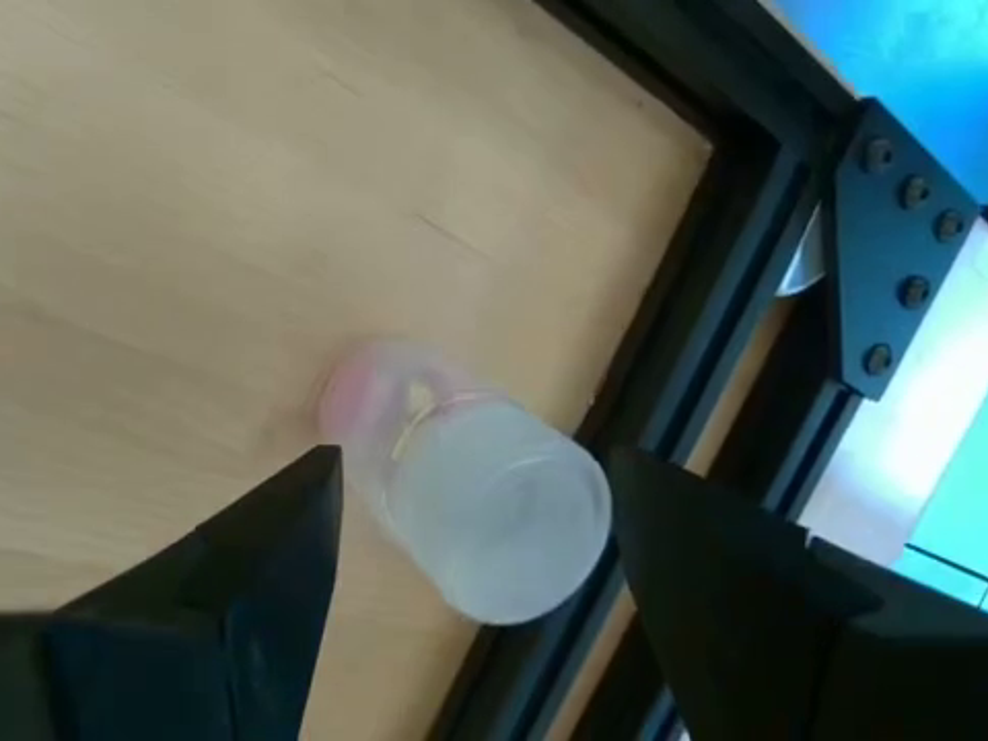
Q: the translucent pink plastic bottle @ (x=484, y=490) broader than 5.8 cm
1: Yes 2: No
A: 2: No
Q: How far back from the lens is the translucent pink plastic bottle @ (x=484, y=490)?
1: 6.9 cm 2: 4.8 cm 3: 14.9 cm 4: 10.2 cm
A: 4: 10.2 cm
